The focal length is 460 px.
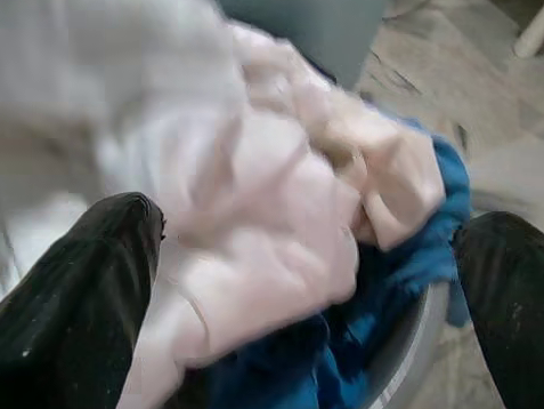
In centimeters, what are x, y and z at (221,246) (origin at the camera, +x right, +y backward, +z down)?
(-1.8, -16.9, 1.6)

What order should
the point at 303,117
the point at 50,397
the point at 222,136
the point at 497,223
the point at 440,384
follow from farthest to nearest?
the point at 440,384 > the point at 303,117 > the point at 222,136 > the point at 497,223 > the point at 50,397

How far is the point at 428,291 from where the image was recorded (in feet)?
0.76

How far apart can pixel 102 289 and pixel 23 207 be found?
3.58 inches

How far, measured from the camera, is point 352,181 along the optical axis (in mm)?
216

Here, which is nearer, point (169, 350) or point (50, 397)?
point (50, 397)

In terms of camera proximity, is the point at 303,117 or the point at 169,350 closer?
the point at 169,350

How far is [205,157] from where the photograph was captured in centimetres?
14.4

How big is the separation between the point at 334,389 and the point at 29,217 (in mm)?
149

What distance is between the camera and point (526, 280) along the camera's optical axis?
0.07m

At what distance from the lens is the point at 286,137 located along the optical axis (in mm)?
162

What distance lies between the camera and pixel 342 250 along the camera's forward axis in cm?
19.6

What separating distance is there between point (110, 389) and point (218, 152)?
0.09 m

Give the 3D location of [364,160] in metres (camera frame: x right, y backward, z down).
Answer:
(0.045, -0.223, -0.021)

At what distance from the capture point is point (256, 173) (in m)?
0.15

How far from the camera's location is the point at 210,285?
0.532 feet

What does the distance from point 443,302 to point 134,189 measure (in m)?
0.17

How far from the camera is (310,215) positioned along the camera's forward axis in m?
0.18

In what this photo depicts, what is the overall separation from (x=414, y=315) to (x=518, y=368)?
0.526ft

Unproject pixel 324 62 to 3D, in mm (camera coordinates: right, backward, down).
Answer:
(50, -445, -135)

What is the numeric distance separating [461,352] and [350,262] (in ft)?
2.56

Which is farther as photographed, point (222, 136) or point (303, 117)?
point (303, 117)

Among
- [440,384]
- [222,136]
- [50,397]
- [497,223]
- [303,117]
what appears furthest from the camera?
[440,384]
